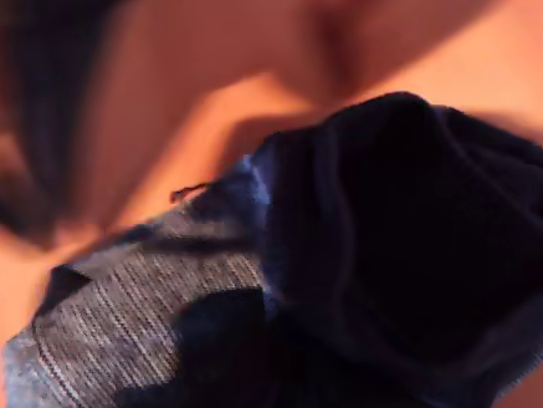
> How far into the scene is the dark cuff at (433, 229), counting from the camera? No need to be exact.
10 cm.
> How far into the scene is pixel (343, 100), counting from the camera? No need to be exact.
15 cm.
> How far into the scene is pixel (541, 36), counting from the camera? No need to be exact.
14 cm.
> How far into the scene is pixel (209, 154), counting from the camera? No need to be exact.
15 cm.
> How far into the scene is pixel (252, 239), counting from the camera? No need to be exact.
12 cm.
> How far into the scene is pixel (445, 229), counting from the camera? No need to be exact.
10 cm.
